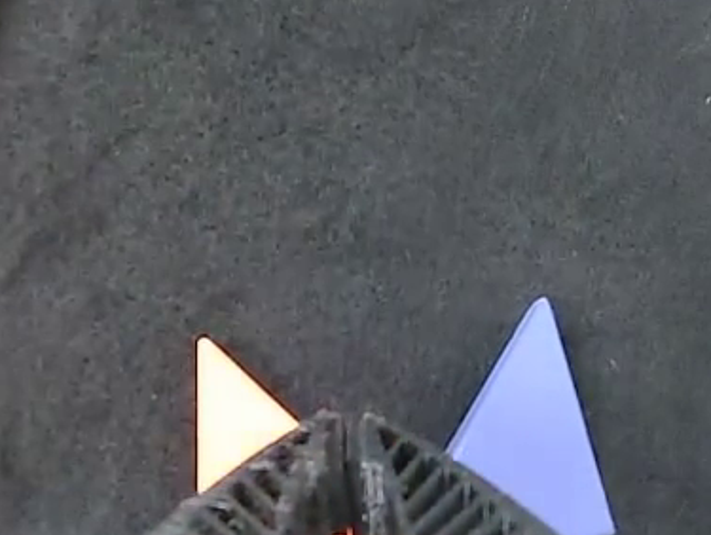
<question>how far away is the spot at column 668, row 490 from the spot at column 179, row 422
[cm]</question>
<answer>10.1 cm</answer>
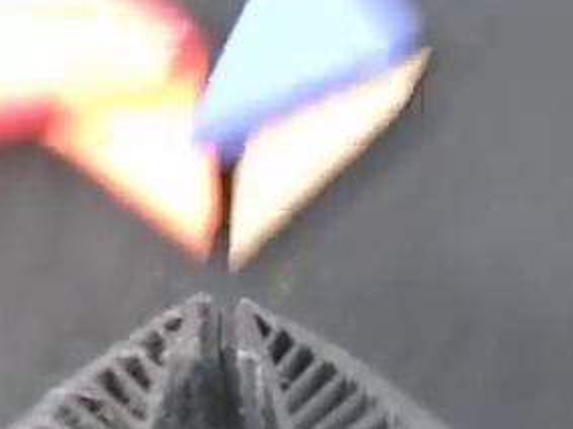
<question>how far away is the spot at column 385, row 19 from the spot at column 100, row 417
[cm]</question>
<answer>11.5 cm</answer>
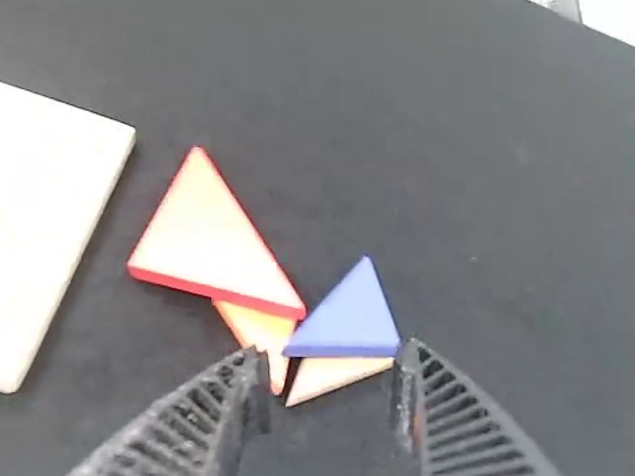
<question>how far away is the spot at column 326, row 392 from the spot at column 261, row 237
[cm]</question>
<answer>6.9 cm</answer>
